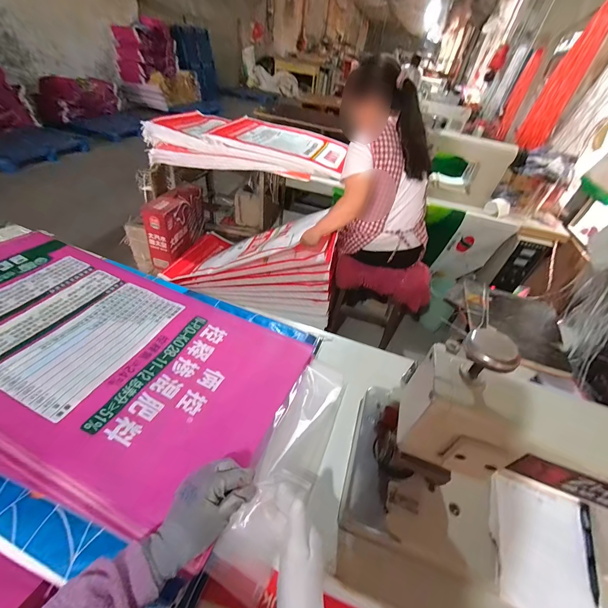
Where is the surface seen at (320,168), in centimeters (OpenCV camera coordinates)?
(8.0, -65.8, 142.5)

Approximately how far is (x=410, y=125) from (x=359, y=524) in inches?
43.86

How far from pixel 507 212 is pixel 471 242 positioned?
0.731 feet

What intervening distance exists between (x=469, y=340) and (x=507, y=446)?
0.400ft

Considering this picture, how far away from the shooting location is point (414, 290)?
1285mm

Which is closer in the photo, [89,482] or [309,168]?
[89,482]

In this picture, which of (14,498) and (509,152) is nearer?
(14,498)

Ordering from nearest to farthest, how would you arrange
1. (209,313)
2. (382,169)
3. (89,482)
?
1. (89,482)
2. (209,313)
3. (382,169)

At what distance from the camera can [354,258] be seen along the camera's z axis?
128.1 cm

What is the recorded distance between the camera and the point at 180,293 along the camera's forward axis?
2.491 ft

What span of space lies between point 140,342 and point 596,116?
91.40 inches

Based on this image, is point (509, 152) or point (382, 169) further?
point (509, 152)

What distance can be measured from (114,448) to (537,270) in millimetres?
2052

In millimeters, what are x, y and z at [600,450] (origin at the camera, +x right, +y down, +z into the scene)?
(301, 149, 298)

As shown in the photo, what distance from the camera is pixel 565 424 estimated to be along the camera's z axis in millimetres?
302

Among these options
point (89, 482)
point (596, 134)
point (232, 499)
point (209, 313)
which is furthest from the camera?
point (596, 134)

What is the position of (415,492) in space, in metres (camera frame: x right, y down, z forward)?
(0.173, 0.293, 0.456)

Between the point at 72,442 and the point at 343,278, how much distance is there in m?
1.08

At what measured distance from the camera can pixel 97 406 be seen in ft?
1.68

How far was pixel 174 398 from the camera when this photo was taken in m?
0.54

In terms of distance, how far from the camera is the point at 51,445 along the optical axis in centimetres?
46.4

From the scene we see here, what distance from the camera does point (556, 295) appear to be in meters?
1.45

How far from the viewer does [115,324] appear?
0.64 meters
